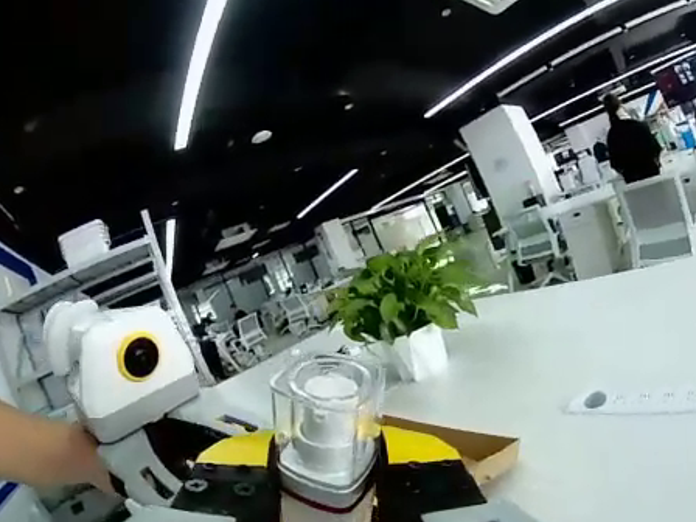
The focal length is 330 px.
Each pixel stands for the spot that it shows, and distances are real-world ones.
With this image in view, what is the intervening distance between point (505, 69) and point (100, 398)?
544.6 cm

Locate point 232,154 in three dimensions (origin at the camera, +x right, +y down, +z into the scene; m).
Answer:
(-1.317, -1.257, 3.496)

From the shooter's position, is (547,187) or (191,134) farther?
(547,187)

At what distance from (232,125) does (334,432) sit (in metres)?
3.405

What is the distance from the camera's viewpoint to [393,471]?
0.244ft

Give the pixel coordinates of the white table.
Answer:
(636,465)

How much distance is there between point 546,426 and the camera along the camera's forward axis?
0.375 metres

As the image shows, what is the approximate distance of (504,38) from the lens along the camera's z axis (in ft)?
9.339

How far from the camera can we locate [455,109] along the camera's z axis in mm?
4883

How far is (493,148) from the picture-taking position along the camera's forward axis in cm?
526.0

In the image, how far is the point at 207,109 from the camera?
251.1cm

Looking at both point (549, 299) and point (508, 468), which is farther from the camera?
point (549, 299)

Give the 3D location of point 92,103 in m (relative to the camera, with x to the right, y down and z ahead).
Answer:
(-1.809, -1.209, 1.629)

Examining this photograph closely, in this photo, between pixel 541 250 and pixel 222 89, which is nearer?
pixel 222 89

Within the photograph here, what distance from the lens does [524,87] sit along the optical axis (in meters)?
4.504

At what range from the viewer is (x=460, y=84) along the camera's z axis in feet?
12.385

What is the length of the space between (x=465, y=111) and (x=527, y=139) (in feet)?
3.988

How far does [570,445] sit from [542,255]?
3045mm
